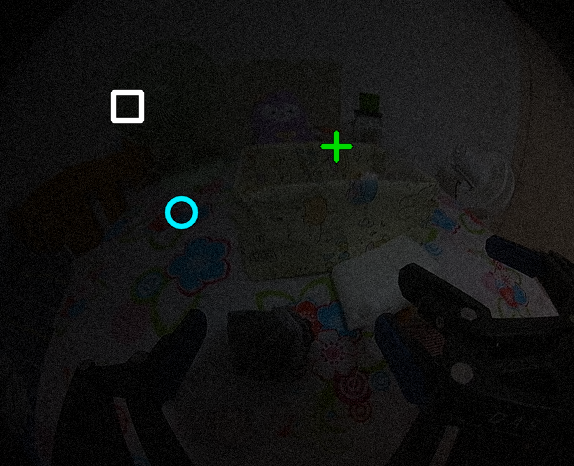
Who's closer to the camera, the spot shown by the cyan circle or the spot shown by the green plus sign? the spot shown by the green plus sign
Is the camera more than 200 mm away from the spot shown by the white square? yes
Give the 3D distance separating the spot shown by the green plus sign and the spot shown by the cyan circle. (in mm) approx. 270 mm
